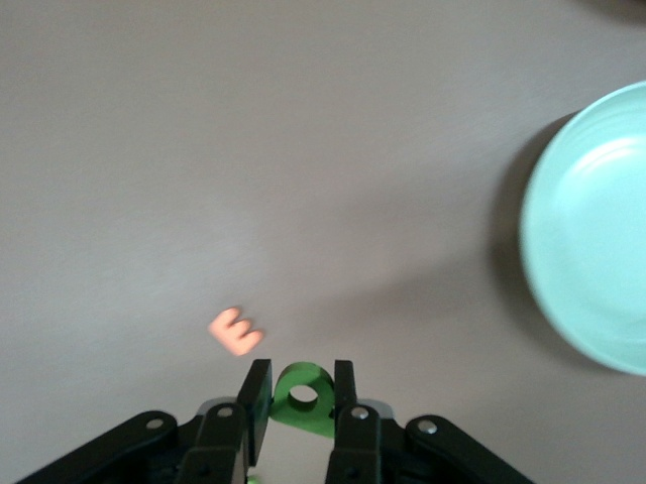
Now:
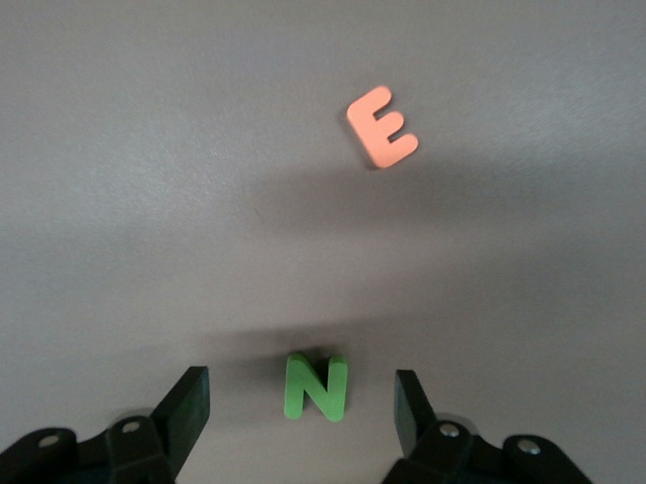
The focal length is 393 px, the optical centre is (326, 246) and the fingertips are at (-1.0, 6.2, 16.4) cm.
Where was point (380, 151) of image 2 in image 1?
[236, 347]
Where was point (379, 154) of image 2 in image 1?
[235, 349]
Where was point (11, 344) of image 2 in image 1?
out of view
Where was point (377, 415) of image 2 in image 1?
out of view
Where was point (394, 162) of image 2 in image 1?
[246, 350]
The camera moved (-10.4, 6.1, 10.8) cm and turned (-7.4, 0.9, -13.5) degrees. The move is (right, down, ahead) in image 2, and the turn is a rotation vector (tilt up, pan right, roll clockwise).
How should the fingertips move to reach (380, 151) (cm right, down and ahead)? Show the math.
Match in image 1: (236, 347)
Lens distortion: small
Corrected for the turn = (236, 347) rotated by (7.4, -0.9, 13.5) degrees = (217, 271)
Parallax in x = 217 − 380 = -163 px
Pixels from centre = 217 − 326 = -109 px
Depth = (focal length × move right − pixels from centre × move ahead) / parallax = (393 × (-10.4) − (-109) × 10.8) / (-163) = (-4087.2 − (-1177.2)) / (-163) = -2910 / (-163) = 17.9 cm
Right of the camera = (x − centre x) × depth / focal length = (380 − 326) × 17.9 / 393 = 2.5 cm
Down from the camera = (y − centre y) × depth / focal length = (151 − 246) × 17.9 / 393 = -4.3 cm
Offset = (right, down, depth) − fingertips = (2.5, -4.3, 17.9) − (-1.0, 6.2, 16.4) = (3.5, -10.5, 1.5) cm
Between the fingers? no
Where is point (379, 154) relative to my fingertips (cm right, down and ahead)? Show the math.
Match in image 1: (235, 349)
Lens distortion: small
Corrected for the turn = (235, 349) rotated by (7.4, -0.9, 13.5) degrees = (215, 273)
Parallax in x = 215 − 379 = -164 px
Pixels from centre = 215 − 326 = -111 px
Depth = (focal length × move right − pixels from centre × move ahead) / parallax = (393 × (-10.4) − (-111) × 10.8) / (-164) = (-4087.2 − (-1198.8)) / (-164) = -2888.4 / (-164) = 17.6 cm
Right of the camera = (x − centre x) × depth / focal length = (379 − 326) × 17.6 / 393 = 2.4 cm
Down from the camera = (y − centre y) × depth / focal length = (154 − 246) × 17.6 / 393 = -4.1 cm
Offset = (right, down, depth) − fingertips = (2.4, -4.1, 17.6) − (-1.0, 6.2, 16.4) = (3.4, -10.3, 1.2) cm
Between the fingers? no
